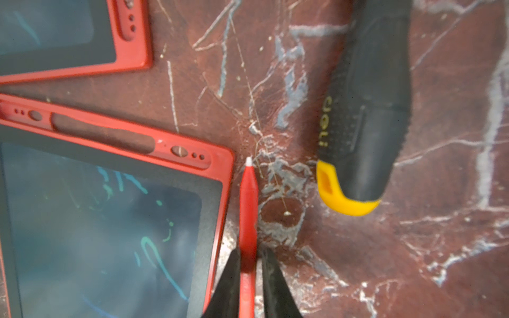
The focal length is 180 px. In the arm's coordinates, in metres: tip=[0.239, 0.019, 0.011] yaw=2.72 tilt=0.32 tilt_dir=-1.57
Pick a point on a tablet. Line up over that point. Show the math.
Tablet: pixel (112, 216)
Where the gripper would land: (251, 258)
Error right in the picture ~ -0.079 m
Error up in the picture ~ 0.017 m
Picture right, in the arm's axes = (cos(yaw), sin(yaw)) = (cos(2.72), sin(2.72)) = (-0.912, 0.409)
Picture up, in the arm's axes = (-sin(yaw), cos(yaw)) = (-0.409, -0.912)
Move = error right * picture right + error up * picture up = -0.079 * (-0.912, 0.409) + 0.017 * (-0.409, -0.912) = (0.065, -0.048) m
New position = tip + move = (0.239, 0.019) + (0.065, -0.048) = (0.304, -0.029) m
Length of the move = sqrt(0.065**2 + (-0.048)**2) = 0.081 m
Lined up before the move (within 0.02 m)? 0.081 >= 0.02, so no
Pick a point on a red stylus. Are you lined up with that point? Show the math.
Red stylus: pixel (248, 219)
Where the gripper would land: (251, 258)
Error right in the picture ~ -0.001 m
Error up in the picture ~ 0.024 m
Picture right, in the arm's axes = (cos(yaw), sin(yaw)) = (cos(2.72), sin(2.72)) = (-0.912, 0.409)
Picture up, in the arm's axes = (-sin(yaw), cos(yaw)) = (-0.409, -0.912)
Move = error right * picture right + error up * picture up = -0.001 * (-0.912, 0.409) + 0.024 * (-0.409, -0.912) = (-0.009, -0.022) m
New position = tip + move = (0.239, 0.019) + (-0.009, -0.022) = (0.230, -0.003) m
Length of the move = sqrt((-0.009)**2 + (-0.022)**2) = 0.024 m
Lined up (within 0.02 m)? 0.024 >= 0.02, so no
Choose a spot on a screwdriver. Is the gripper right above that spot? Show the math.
Screwdriver: pixel (364, 120)
Where the gripper would land: (251, 258)
Error right in the picture ~ 0.038 m
Error up in the picture ~ 0.067 m
Picture right, in the arm's axes = (cos(yaw), sin(yaw)) = (cos(2.72), sin(2.72)) = (-0.912, 0.409)
Picture up, in the arm's axes = (-sin(yaw), cos(yaw)) = (-0.409, -0.912)
Move = error right * picture right + error up * picture up = 0.038 * (-0.912, 0.409) + 0.067 * (-0.409, -0.912) = (-0.062, -0.046) m
New position = tip + move = (0.239, 0.019) + (-0.062, -0.046) = (0.177, -0.027) m
Length of the move = sqrt((-0.062)**2 + (-0.046)**2) = 0.077 m
Lined up (within 0.02 m)? 0.077 >= 0.02, so no
